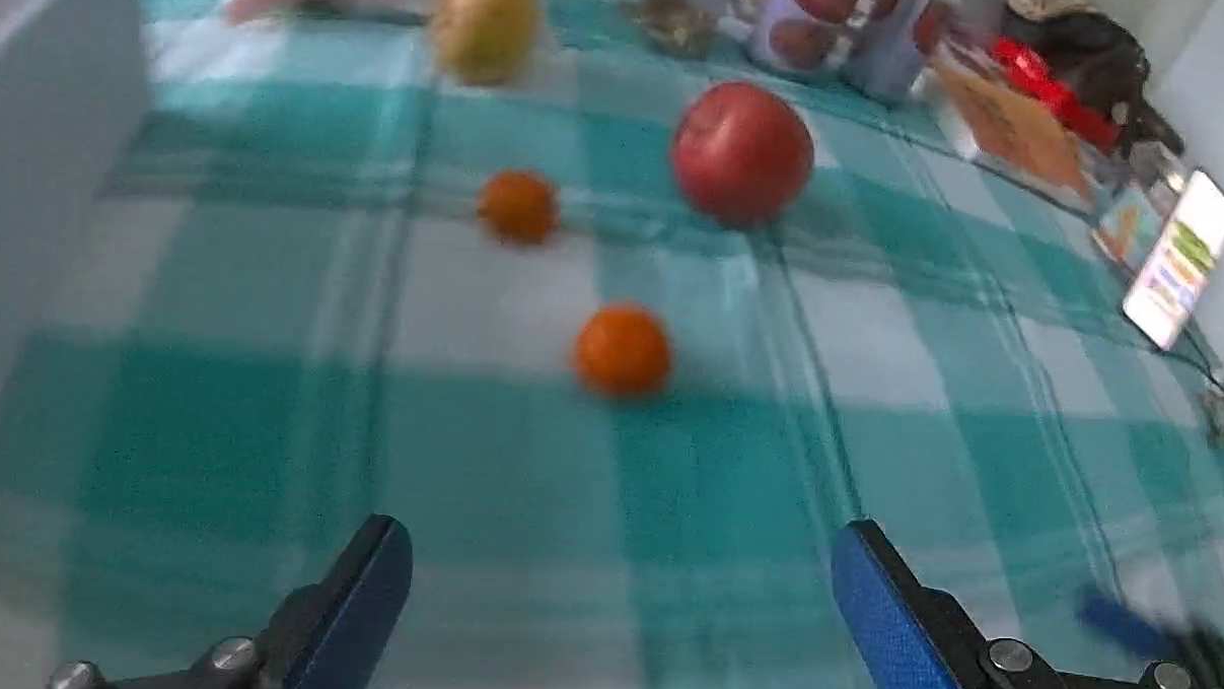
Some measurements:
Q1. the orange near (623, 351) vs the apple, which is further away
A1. The farther one is the apple.

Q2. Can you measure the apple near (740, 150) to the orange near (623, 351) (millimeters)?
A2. Around 113 mm.

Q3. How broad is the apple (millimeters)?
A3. Close to 64 mm.

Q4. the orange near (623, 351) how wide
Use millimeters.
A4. About 32 mm.

